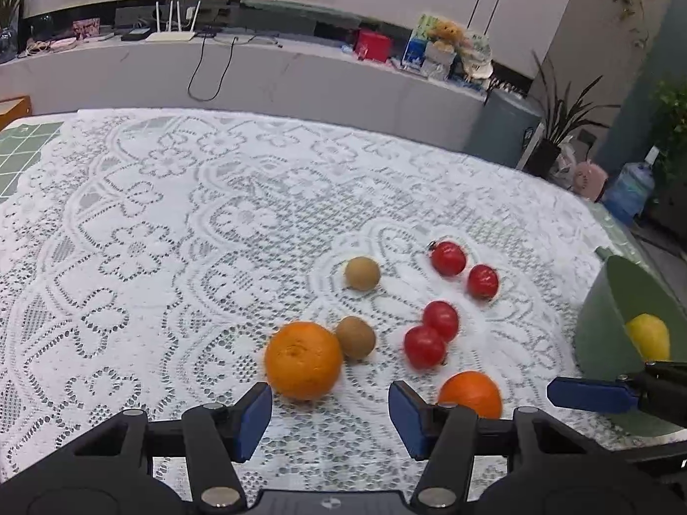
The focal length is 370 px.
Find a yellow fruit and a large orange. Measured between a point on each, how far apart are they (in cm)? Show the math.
Yellow fruit: pixel (357, 338), depth ≈ 23.6 cm
Large orange: pixel (302, 354), depth ≈ 20.3 cm
Difference in the image plane ≈ 3.3 cm
Depth difference = 23.6 − 20.3 = 3.3 cm
Straight-line distance = √(difference in the image plane² + depth difference²) = √(3.3² + 3.3²) = 4.7 cm
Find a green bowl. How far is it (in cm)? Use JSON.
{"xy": [623, 292], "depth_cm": 32.3}
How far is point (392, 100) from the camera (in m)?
1.414
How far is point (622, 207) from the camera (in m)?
1.798
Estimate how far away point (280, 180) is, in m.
0.369
